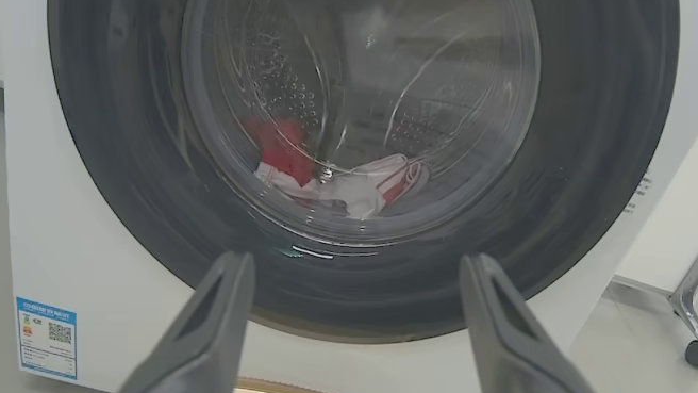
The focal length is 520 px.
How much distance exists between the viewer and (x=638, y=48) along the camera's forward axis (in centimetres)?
34.7

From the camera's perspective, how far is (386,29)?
1.441 feet

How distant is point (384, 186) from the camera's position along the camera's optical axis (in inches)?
19.09

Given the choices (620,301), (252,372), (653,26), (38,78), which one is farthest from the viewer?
(620,301)

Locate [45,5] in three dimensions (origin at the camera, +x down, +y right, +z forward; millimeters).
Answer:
(-145, -231, 403)

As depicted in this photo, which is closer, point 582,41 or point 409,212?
point 582,41

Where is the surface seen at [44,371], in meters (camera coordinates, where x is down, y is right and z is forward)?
(0.196, -0.341, 0.582)

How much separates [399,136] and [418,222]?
3.13 inches

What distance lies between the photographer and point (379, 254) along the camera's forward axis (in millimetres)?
452

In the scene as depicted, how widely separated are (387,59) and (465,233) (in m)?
0.16

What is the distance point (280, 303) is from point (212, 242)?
0.262 feet

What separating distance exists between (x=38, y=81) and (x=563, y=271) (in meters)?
0.46

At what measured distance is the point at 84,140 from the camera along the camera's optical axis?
430 mm

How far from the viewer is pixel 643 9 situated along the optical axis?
335mm

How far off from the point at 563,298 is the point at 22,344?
57.8cm

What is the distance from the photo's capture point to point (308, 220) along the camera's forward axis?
47.2cm

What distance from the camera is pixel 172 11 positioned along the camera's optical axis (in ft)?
1.37

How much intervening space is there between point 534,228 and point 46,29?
1.363 feet

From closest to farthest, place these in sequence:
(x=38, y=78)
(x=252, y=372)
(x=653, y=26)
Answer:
(x=653, y=26)
(x=38, y=78)
(x=252, y=372)

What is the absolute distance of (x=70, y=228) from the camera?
515 mm

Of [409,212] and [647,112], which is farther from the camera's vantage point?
[409,212]

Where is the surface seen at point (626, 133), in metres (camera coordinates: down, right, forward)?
(-0.046, 0.201, 0.371)
